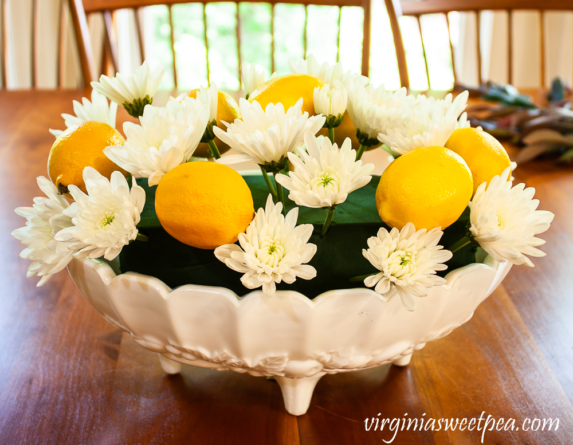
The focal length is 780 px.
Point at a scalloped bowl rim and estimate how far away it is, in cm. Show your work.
Position in the image: (256, 292)
Opposite edges: (81, 262), (511, 265)
Span in the image = sqrt((511 - 81)**2 + (265 - 262)**2) = 430 px
Physical span ~ 29.8 cm
Depth = focal length * physical span / span in the image = 780 * 29.8 / 430 = 54.1 cm
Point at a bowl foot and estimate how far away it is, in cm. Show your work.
Position in the image: (298, 392)
Opposite edges: (286, 410), (318, 372)
Span in the image = sqrt((318 - 286)**2 + (410 - 372)**2) = 50 px
Physical span ~ 3.8 cm
Depth = focal length * physical span / span in the image = 780 * 3.8 / 50 = 59.3 cm
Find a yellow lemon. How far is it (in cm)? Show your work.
Position in the image: (203, 204)
Opposite edges: (155, 194), (254, 215)
Span in the image = sqrt((254 - 155)**2 + (215 - 194)**2) = 101 px
Physical span ~ 6.6 cm
Depth = focal length * physical span / span in the image = 780 * 6.6 / 101 = 51.0 cm
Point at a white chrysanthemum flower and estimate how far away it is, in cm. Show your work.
Position in the image: (267, 133)
Opposite edges: (216, 160), (324, 117)
Span in the image = sqrt((324 - 216)**2 + (160 - 117)**2) = 116 px
Physical span ~ 7.7 cm
Depth = focal length * physical span / span in the image = 780 * 7.7 / 116 = 51.8 cm
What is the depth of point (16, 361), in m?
0.665
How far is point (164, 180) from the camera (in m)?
0.515
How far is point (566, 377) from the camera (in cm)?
65.2
